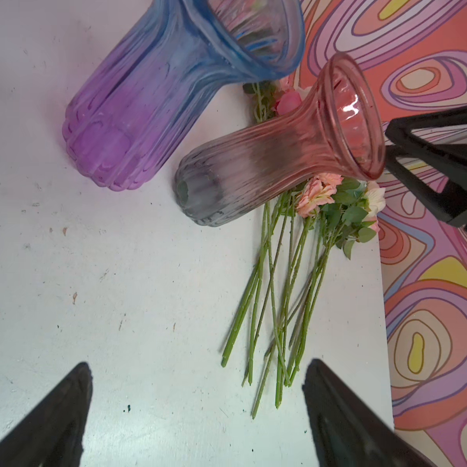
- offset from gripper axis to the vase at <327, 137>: right 113 millimetres; up 54 millimetres
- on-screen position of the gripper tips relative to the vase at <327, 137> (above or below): below
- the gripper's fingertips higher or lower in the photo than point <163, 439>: higher
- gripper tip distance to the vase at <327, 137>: 208 millimetres
